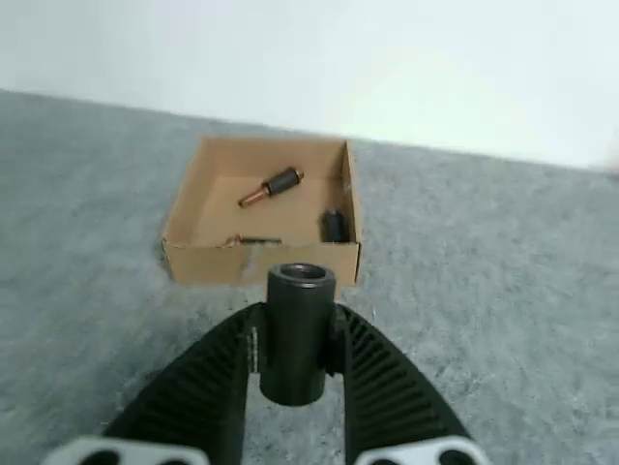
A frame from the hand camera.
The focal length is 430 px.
Report the depth value at the sleeve @ (296, 291). Report lengths in m.
About 0.115 meters
What distance is the surface at (588, 218) from the camera at? Report lengths in m.
About 0.427 meters
How far away does the surface at (71, 92) sit from the point where this was shot? Report lengths in m.
About 0.588 meters
What distance separates the surface at (425, 187) from the camera? Report lengths in m.
About 0.458 meters
Is the surface at (604, 298) at a shallower depth than the surface at (294, 384)?
No
Kindly provide the distance between the sleeve @ (296, 291) and the surface at (479, 265). Report lengths in m.
About 0.301 meters
Please tell me the depth of the surface at (234, 395) as seen from the camera. Report lengths in m.
About 0.091 meters
